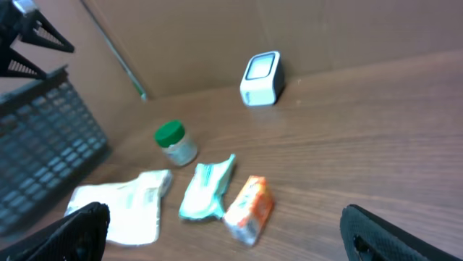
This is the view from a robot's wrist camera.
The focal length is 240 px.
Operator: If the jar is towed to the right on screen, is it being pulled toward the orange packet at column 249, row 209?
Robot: yes
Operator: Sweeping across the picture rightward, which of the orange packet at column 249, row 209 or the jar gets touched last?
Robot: the orange packet
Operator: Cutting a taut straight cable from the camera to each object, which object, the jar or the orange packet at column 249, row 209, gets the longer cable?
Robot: the jar
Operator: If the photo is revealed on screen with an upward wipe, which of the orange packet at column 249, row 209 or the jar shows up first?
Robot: the orange packet
